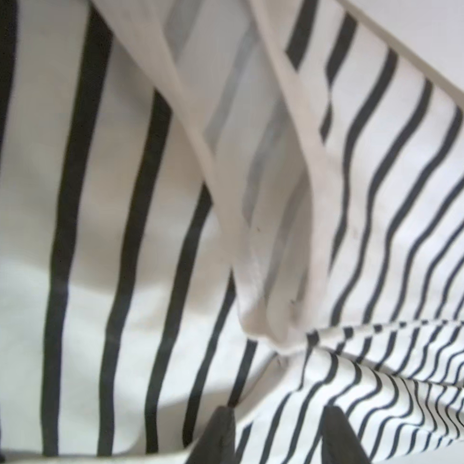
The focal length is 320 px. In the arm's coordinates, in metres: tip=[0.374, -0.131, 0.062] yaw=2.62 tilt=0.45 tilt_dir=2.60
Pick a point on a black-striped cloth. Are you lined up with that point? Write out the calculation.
Black-striped cloth: at (168, 206)
Spot straight below the gripper: (231, 324)
Error right in the image ≈ -0.017 m
Error up in the image ≈ 0.052 m
Image right, in the arm's axes = (cos(yaw), sin(yaw)) = (cos(2.62), sin(2.62)) = (-0.867, 0.498)
Image up, in the arm's axes = (-sin(yaw), cos(yaw)) = (-0.498, -0.867)
Move = error right × image right + error up × image up = -0.017 × (-0.867, 0.498) + 0.052 × (-0.498, -0.867) = (-0.011, -0.054) m
Target = tip + move = (0.374, -0.131) + (-0.011, -0.054) = (0.363, -0.185) m
Length of the move = √((-0.011)² + (-0.054)²) = 0.055 m
Lined up (within 0.02 m)? 0.055 ≥ 0.02, so no
